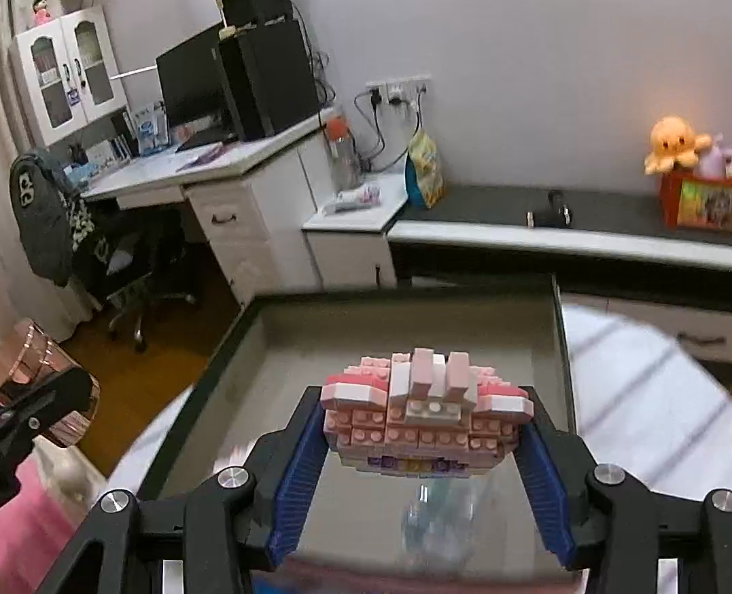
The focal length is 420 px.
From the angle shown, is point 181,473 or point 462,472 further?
point 181,473

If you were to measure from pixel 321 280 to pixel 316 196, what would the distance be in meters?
0.29

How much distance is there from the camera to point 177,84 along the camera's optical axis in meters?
1.50

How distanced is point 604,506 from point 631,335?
306 millimetres

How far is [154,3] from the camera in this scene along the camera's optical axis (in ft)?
4.89

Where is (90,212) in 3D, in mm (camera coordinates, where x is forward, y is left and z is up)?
(1666, 1337, 393)

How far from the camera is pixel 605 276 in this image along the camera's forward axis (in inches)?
37.66

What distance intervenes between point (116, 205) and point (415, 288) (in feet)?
5.95

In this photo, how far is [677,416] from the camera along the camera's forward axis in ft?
0.76

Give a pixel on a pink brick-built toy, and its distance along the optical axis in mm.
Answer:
[426, 411], 89 mm

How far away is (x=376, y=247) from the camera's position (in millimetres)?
1250

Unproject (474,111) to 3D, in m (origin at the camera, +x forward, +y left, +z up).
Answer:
(1.217, -0.333, 0.595)

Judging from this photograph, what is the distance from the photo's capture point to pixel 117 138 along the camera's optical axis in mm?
2086

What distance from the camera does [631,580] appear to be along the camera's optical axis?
1.64 inches

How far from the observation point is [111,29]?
1.71 m

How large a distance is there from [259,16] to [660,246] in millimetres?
1334

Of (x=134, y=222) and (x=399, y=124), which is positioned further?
(x=134, y=222)

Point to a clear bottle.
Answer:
(440, 513)

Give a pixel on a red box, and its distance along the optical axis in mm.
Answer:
(715, 204), 799 mm

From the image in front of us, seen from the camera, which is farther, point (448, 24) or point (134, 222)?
point (134, 222)
